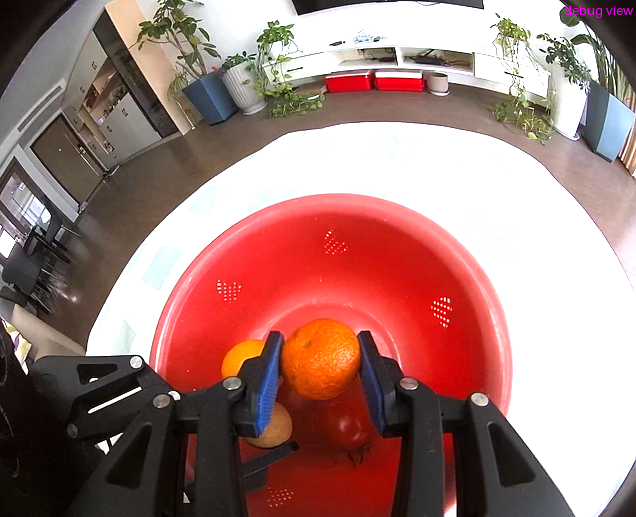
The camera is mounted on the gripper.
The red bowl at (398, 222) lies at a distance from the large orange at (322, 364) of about 7.9 centimeters.
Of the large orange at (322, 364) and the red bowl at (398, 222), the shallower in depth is the large orange.
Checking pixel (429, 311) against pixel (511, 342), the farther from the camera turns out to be pixel (429, 311).
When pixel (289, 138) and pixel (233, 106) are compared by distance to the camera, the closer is pixel (289, 138).
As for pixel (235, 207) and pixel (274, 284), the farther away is pixel (235, 207).
